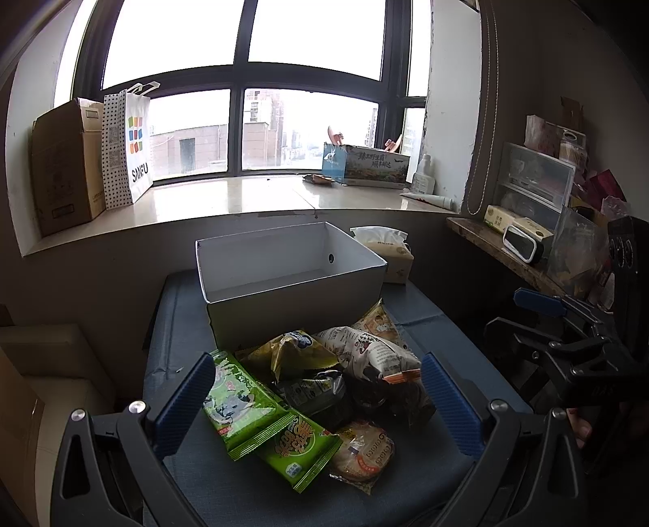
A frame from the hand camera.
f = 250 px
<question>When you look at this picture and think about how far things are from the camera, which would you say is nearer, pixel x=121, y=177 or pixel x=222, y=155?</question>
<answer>pixel x=121, y=177</answer>
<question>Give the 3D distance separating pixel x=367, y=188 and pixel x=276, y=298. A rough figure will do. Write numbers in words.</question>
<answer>seven hundred forty-two millimetres</answer>
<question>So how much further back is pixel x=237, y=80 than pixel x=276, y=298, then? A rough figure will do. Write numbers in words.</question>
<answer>four hundred thirteen millimetres</answer>
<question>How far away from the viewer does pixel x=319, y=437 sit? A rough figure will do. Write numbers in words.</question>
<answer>two hundred thirty millimetres</answer>
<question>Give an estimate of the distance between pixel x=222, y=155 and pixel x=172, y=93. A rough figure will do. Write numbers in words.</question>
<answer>three hundred eighty-nine millimetres</answer>
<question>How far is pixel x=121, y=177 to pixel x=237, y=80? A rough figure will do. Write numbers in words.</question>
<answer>six hundred seven millimetres</answer>
